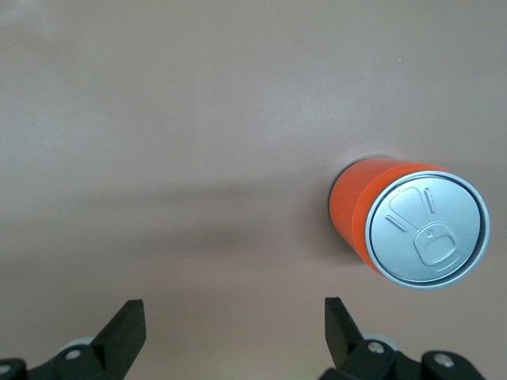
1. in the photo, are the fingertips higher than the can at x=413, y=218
no
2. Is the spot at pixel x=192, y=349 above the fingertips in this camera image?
no
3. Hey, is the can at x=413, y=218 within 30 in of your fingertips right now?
yes
